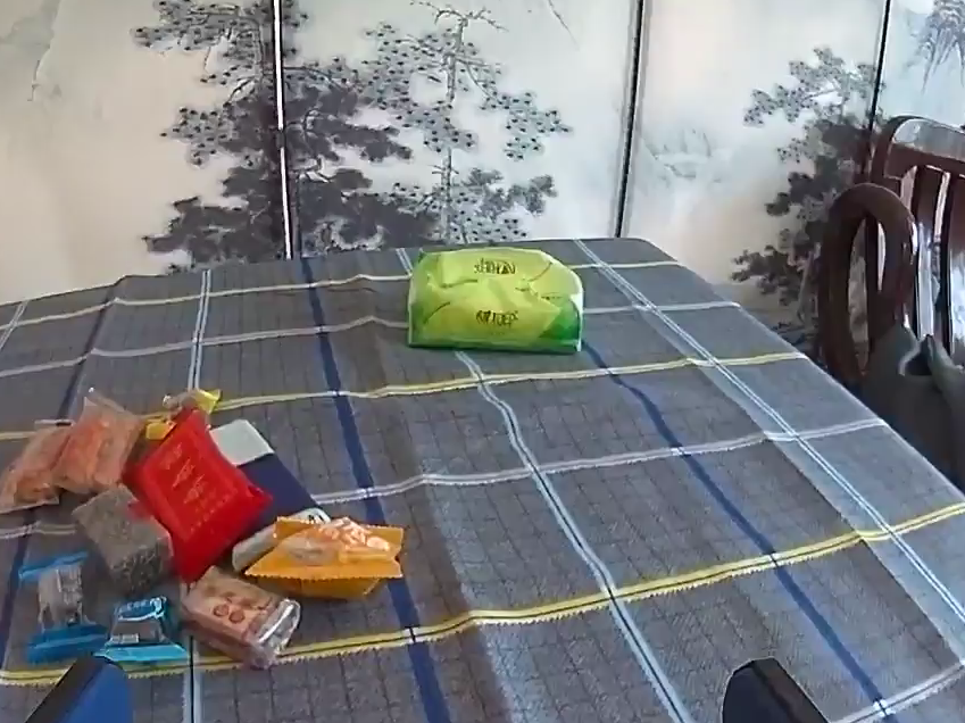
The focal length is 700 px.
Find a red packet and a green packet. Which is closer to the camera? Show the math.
Red packet: pixel (185, 480), depth ≈ 37.8 cm
Green packet: pixel (476, 294), depth ≈ 52.9 cm
Compare the depths: 37.8 < 52.9
Closer: red packet
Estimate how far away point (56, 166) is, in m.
0.711
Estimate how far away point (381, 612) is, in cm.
33.4
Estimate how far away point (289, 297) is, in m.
0.639
